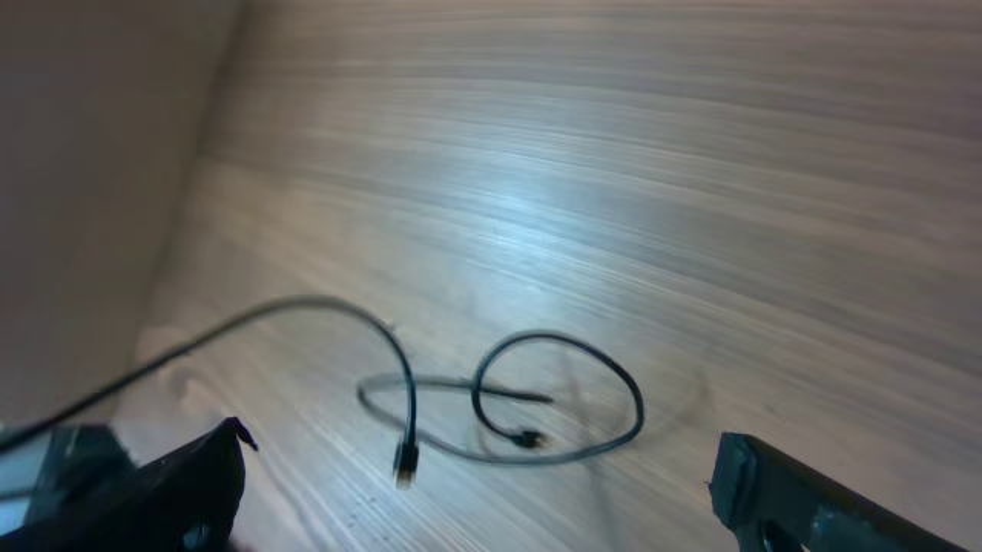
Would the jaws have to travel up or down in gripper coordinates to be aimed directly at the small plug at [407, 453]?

down

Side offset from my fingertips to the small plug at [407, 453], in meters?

0.081 meters left

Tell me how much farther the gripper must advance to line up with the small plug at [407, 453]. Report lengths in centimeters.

30.6 centimeters

